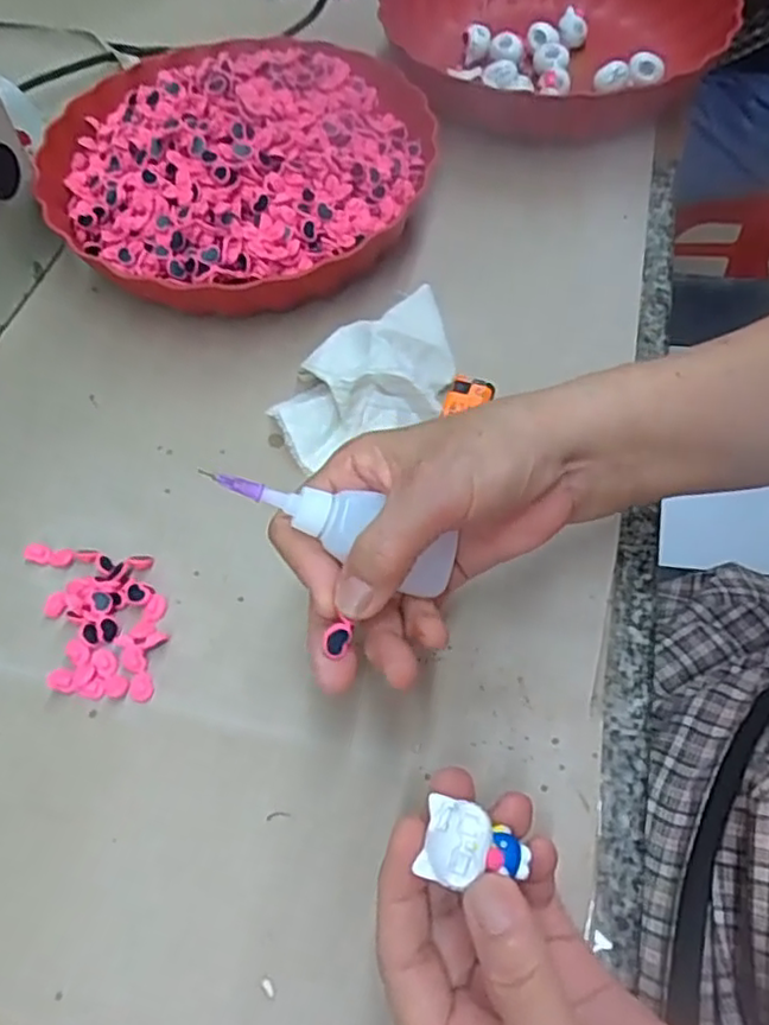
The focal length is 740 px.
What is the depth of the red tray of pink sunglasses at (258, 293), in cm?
46.1
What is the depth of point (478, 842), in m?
0.227
